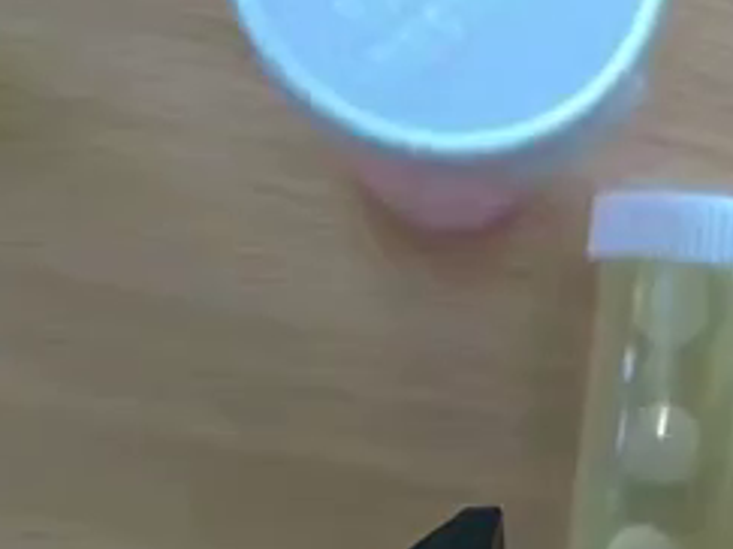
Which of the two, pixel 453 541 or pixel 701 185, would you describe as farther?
pixel 701 185

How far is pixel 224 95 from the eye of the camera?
0.407 feet

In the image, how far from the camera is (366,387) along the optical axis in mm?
120

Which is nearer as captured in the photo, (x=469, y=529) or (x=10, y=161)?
(x=469, y=529)

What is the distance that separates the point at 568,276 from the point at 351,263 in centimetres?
2.6

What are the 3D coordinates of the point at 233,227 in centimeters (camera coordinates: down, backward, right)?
(-0.5, -12.3, -1.5)

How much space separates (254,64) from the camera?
0.407ft

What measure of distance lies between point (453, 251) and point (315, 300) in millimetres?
18

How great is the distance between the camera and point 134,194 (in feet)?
0.407

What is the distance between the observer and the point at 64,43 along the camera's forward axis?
0.413 feet

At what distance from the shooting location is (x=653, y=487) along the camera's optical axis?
0.107m

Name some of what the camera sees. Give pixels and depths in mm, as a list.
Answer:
- yellow-green bottle (674, 508): 106 mm

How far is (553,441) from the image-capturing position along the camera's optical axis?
118mm

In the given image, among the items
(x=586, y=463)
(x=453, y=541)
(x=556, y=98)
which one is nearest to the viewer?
(x=556, y=98)

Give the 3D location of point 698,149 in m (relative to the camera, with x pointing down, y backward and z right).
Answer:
(-0.016, -0.118, 0.041)

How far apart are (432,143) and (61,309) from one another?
0.249ft

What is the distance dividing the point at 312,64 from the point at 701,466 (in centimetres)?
6.9

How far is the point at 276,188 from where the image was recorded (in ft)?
0.403
